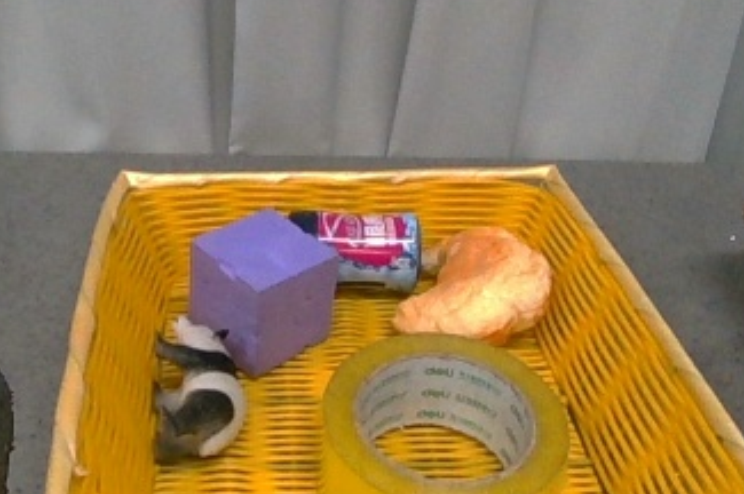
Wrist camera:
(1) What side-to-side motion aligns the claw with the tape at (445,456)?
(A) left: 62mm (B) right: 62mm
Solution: B
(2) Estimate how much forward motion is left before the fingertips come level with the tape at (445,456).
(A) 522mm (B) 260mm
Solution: B
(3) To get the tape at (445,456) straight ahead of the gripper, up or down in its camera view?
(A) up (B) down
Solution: B
